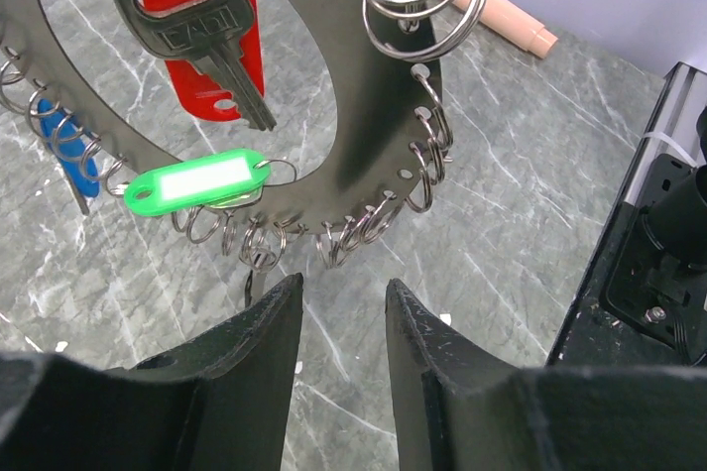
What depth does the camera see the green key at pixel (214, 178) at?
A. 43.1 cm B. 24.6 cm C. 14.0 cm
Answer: C. 14.0 cm
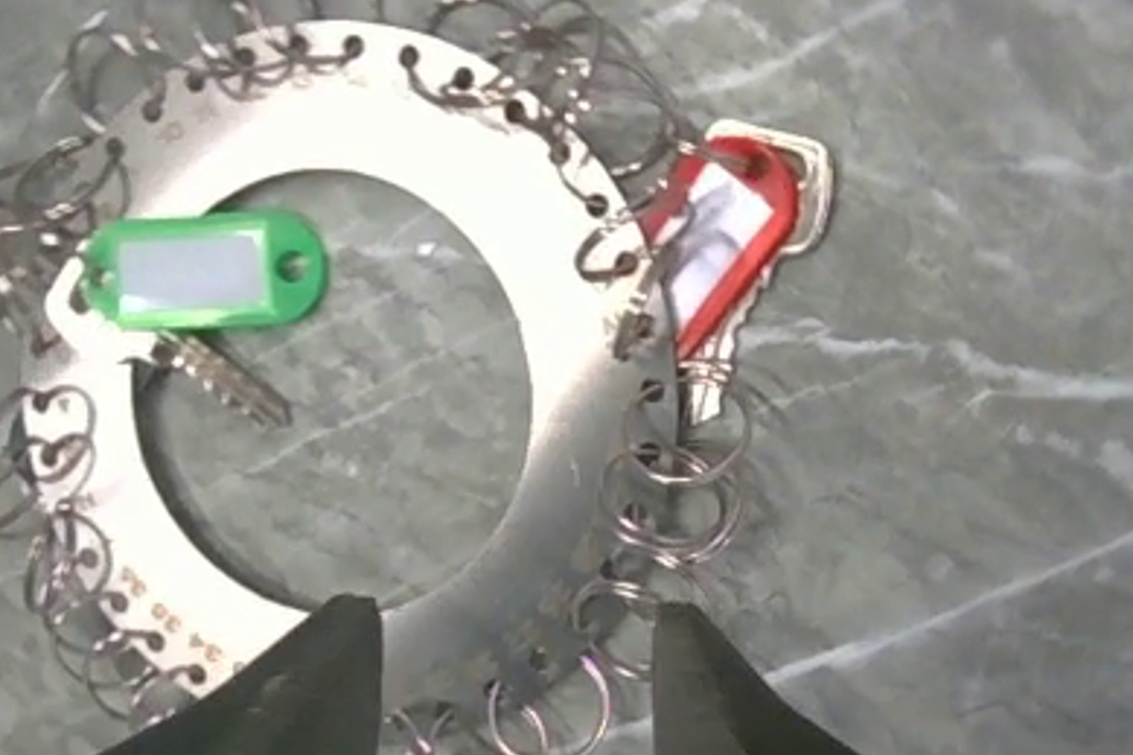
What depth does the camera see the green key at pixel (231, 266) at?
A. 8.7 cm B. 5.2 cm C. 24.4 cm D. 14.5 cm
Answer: C. 24.4 cm
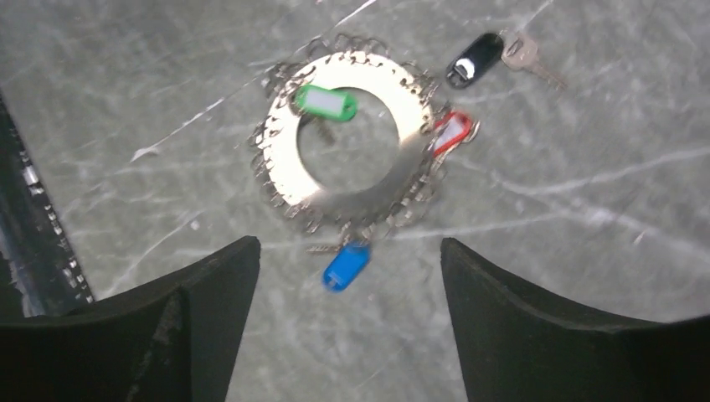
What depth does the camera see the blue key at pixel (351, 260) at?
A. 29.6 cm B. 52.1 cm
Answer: A. 29.6 cm
